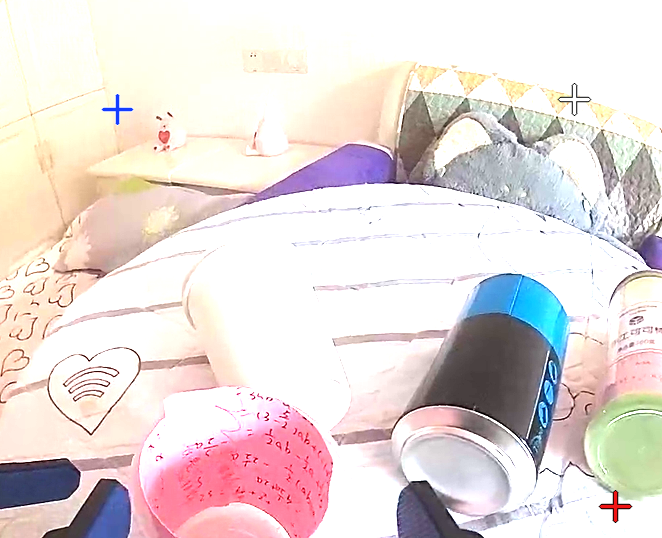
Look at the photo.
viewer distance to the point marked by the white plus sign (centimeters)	94.9
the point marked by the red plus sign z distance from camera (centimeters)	16.8
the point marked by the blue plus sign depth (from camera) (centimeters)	184.2
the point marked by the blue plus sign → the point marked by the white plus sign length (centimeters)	182.3
